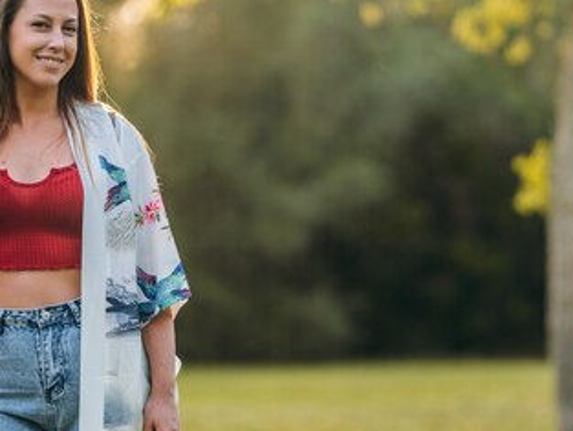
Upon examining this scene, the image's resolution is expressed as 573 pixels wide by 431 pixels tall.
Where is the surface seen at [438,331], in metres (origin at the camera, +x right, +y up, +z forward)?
(3.36, -2.55, 65.68)

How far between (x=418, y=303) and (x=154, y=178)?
2306 inches

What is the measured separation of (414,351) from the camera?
2583 inches

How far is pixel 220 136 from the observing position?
59748 mm

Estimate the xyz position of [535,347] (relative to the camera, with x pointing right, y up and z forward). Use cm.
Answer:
(552, -293, 6593)

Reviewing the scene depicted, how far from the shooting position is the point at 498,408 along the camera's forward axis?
36840mm

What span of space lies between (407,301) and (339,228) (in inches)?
115

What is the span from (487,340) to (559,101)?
41.6 m

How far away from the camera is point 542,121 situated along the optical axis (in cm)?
5983

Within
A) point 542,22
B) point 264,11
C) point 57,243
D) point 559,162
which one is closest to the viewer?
point 57,243

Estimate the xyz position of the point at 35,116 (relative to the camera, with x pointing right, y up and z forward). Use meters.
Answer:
(-0.61, 0.24, 7.21)

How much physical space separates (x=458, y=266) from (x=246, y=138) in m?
6.65

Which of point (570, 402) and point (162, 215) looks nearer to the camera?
point (162, 215)

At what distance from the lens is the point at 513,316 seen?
214 feet

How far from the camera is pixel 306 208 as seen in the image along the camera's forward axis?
2375 inches

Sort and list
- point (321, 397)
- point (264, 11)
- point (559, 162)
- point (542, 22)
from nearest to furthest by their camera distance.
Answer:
point (559, 162) < point (542, 22) < point (321, 397) < point (264, 11)

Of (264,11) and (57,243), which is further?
(264,11)

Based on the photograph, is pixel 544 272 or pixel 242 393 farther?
pixel 544 272

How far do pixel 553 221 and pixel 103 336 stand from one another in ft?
56.5

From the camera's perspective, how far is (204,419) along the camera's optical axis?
34.7 m

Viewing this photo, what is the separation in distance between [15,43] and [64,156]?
0.30 m

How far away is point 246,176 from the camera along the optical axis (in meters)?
60.1

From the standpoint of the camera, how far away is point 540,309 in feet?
216
